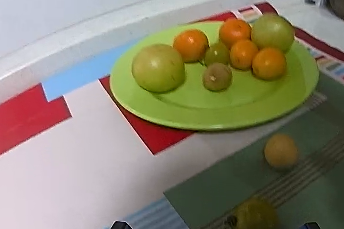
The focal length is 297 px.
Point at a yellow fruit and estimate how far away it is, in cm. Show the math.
Location: (280, 151)
Opposite edges: (272, 135), (289, 169)
Span in the image = sqrt((289 - 272)^2 + (169 - 135)^2) = 38 px
Physical span: about 2.8 cm
Depth = focal length * physical span / span in the image = 297 * 2.8 / 38 = 21.9 cm
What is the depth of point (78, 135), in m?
0.262
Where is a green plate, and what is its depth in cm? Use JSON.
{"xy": [219, 112], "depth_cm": 24.9}
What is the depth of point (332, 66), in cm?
33.1
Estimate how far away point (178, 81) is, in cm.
28.0
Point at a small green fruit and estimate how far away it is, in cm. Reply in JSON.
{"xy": [256, 221], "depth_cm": 16.7}
